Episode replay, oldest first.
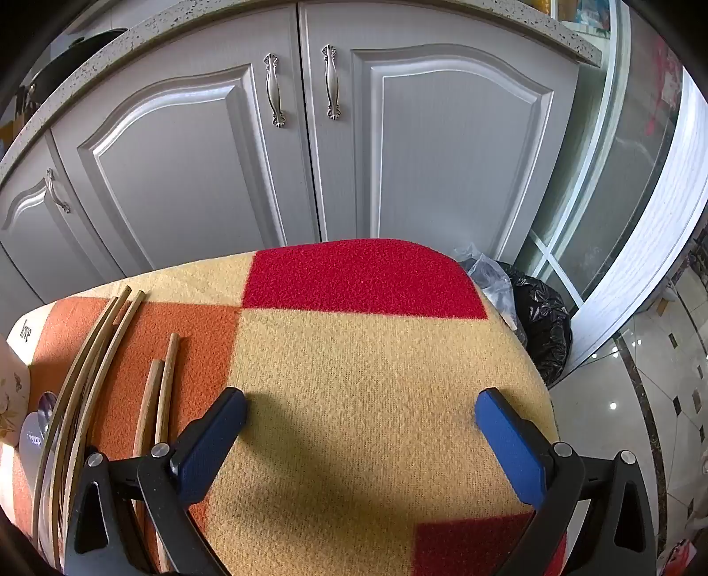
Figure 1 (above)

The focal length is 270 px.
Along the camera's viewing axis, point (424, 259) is 16 cm out.
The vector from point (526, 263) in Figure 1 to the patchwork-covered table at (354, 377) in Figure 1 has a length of 64 cm.
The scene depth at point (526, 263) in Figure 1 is 57 cm.
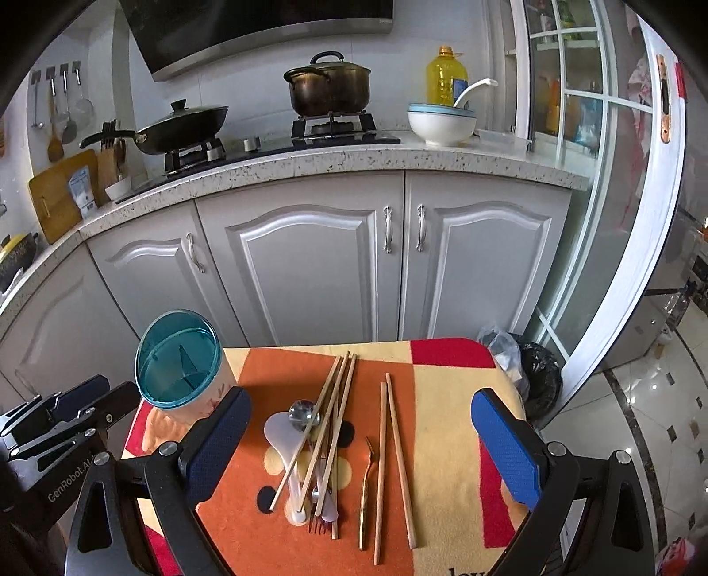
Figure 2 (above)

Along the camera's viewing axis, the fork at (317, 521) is 23 cm out.
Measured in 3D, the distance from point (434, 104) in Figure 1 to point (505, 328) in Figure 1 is 33 cm.
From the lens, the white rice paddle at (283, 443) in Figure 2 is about 29 cm away.
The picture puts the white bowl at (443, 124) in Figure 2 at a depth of 41 cm.
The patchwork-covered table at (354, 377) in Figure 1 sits 12 cm from the camera.
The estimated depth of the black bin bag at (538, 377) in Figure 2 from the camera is 65 cm.
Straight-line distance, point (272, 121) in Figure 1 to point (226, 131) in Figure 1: 7 cm.
